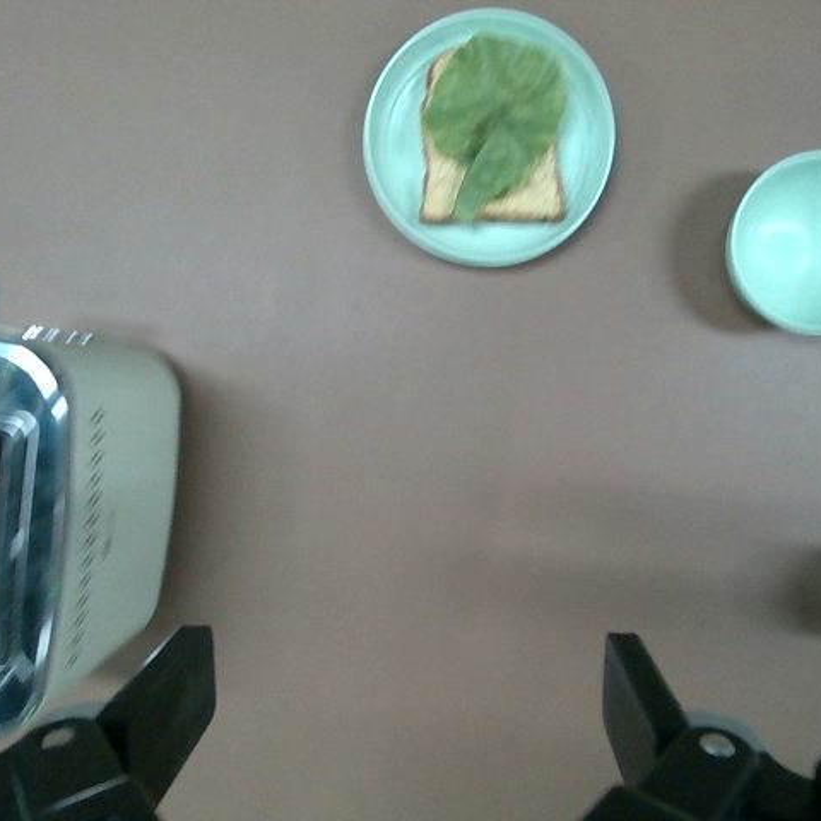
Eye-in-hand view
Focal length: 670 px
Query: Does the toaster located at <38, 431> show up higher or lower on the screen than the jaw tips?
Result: Higher.
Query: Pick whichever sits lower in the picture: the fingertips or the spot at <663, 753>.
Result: The spot at <663, 753>.
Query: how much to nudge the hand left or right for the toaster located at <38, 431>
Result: Left 23 centimeters.
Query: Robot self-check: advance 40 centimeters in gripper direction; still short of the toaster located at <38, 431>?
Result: No.
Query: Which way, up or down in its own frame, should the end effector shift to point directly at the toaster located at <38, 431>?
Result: Up.
